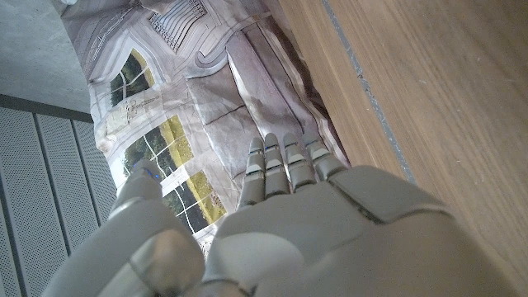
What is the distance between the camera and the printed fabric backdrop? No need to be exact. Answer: 639 mm.
